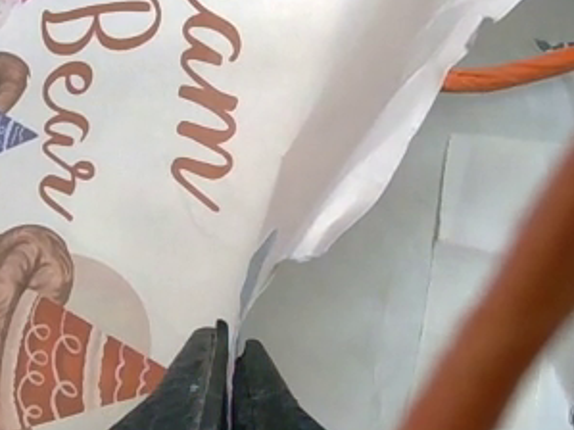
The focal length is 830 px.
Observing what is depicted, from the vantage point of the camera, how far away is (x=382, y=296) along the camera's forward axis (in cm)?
21.0

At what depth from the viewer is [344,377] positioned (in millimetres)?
206

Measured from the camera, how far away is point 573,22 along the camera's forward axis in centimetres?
22.3

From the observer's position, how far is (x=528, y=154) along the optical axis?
216mm

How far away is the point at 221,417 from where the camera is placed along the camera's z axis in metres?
0.111

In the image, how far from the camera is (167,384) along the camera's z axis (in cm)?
11.5

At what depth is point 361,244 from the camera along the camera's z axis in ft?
0.698

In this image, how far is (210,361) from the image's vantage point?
0.412ft

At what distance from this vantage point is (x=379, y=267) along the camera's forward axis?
0.211 meters
